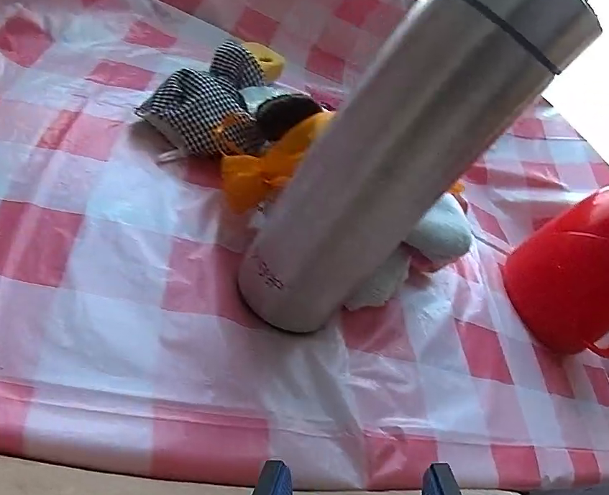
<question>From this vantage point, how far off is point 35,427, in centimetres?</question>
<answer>14.8 centimetres</answer>
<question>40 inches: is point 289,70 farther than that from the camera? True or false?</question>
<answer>false</answer>
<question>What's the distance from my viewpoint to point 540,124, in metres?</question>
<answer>0.642 metres</answer>
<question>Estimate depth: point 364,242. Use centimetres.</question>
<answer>20.3 centimetres</answer>
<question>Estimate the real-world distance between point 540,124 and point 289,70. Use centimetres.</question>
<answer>40.9 centimetres</answer>
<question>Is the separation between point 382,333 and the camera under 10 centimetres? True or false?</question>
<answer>false</answer>
